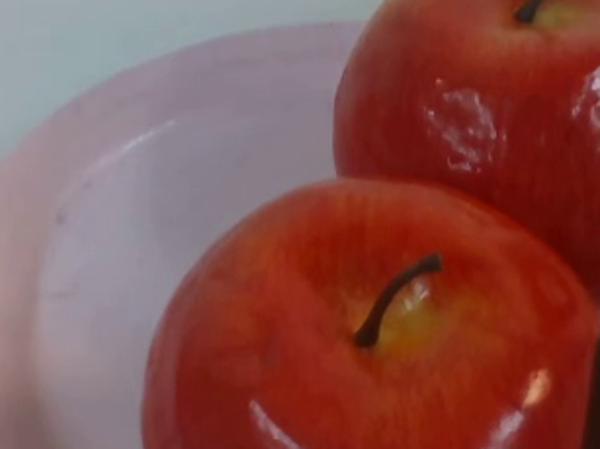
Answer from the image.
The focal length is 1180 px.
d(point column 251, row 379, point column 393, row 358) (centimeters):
2.1
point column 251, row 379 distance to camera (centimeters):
17.5
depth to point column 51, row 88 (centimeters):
34.2
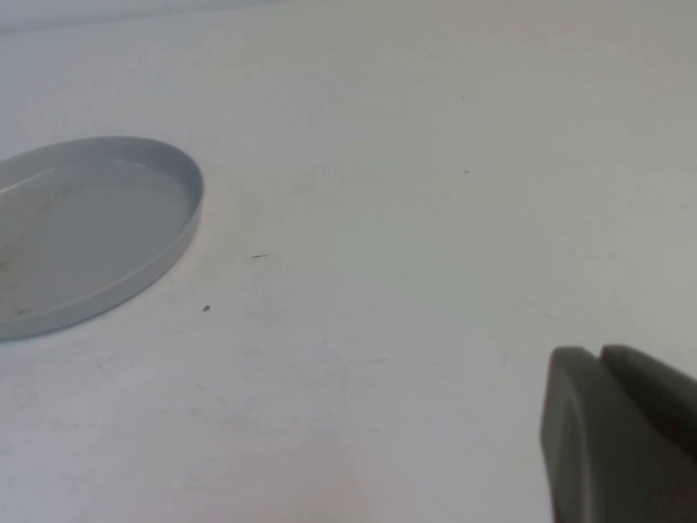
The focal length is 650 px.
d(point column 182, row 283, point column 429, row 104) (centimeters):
24.5
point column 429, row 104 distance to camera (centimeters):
49.4
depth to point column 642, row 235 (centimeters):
35.6
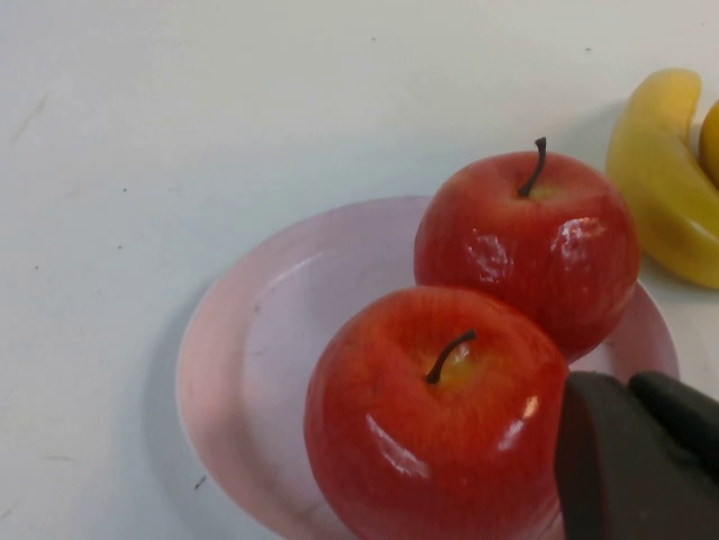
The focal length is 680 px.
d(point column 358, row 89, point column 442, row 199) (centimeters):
23.7
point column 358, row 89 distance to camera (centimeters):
45.8
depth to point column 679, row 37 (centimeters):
48.6
